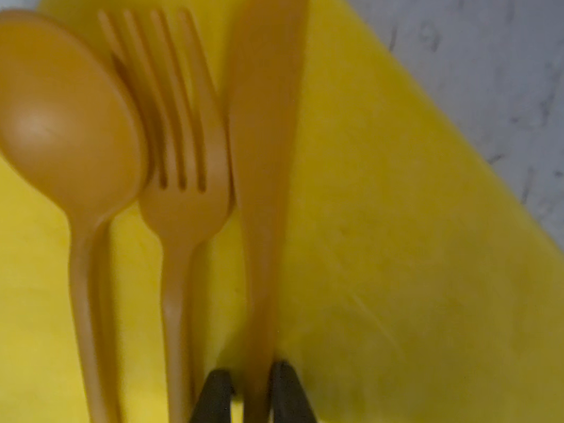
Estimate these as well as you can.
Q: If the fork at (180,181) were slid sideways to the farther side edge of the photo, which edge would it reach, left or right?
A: Right
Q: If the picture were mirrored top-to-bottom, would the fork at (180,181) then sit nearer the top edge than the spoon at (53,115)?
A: Yes
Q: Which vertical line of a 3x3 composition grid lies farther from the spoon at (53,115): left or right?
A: Right
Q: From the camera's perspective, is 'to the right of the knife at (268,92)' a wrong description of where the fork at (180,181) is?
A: Yes
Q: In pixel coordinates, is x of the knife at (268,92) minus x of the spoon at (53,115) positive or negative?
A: Positive
